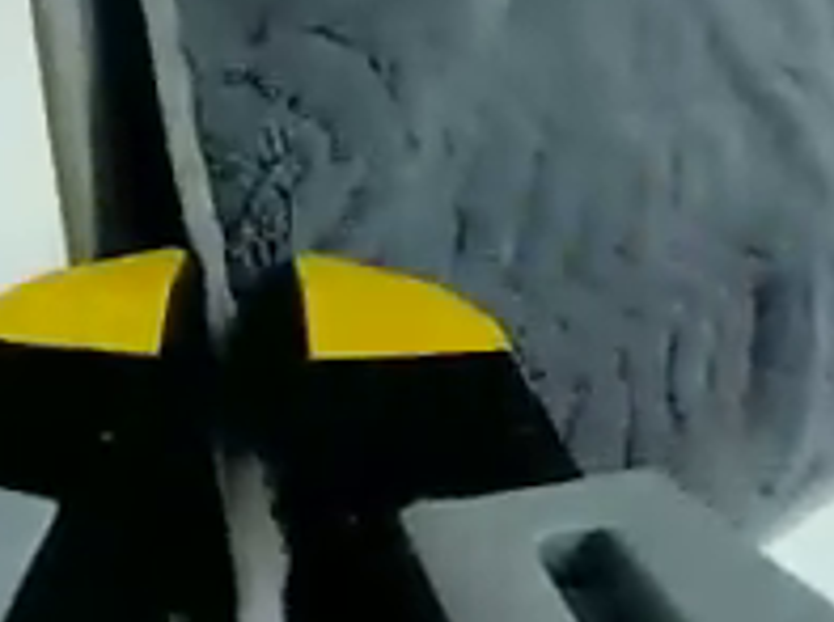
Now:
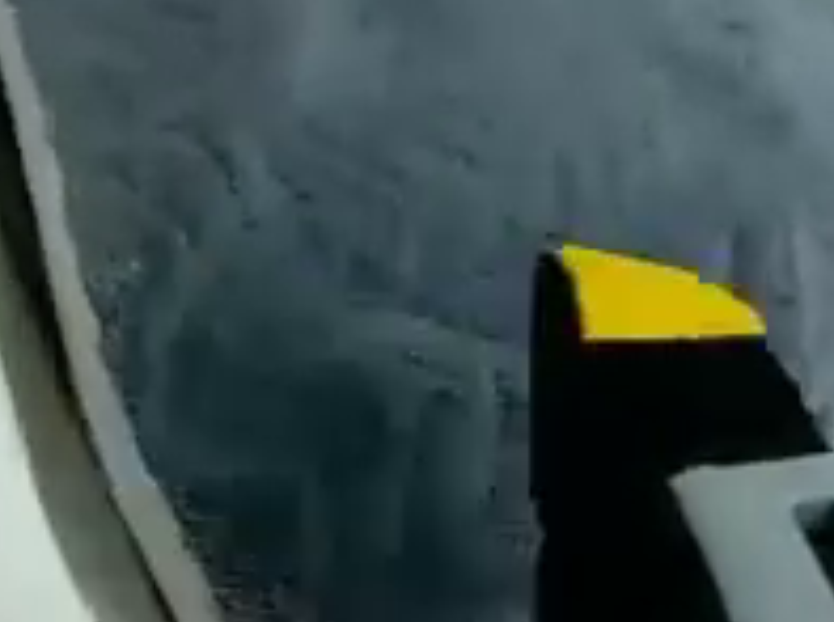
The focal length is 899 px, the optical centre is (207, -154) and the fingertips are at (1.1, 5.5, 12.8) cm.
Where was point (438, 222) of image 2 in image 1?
[527, 189]
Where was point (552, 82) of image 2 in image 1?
[638, 78]
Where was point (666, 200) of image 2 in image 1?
[715, 234]
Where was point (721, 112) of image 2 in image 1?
[772, 156]
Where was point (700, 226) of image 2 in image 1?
[739, 269]
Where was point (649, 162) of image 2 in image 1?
[708, 189]
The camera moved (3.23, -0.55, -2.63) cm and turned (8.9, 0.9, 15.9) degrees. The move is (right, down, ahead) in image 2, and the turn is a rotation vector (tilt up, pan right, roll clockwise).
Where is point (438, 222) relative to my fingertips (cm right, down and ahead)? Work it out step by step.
Match in image 1: (527, 189)
Lens distortion: too large to triangulate
Estimated depth ≈ 18.3 cm
Right of the camera ≈ 5.1 cm
Down from the camera ≈ 8.4 cm
From the fingertips = (right, down, depth) - fingertips = (5.1, 8.4, 18.3) - (1.1, 5.5, 12.8) = (4.0, 2.9, 5.5) cm
Would closing now pinch that exact spot? no
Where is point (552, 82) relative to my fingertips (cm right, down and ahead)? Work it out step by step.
Match in image 1: (638, 78)
Lens distortion: too large to triangulate
Estimated depth ≈ 23.4 cm
Right of the camera ≈ 9.7 cm
Down from the camera ≈ 6.7 cm
From the fingertips = (right, down, depth) - fingertips = (9.7, 6.7, 23.4) - (1.1, 5.5, 12.8) = (8.6, 1.2, 10.6) cm
Would closing now pinch that exact spot? no
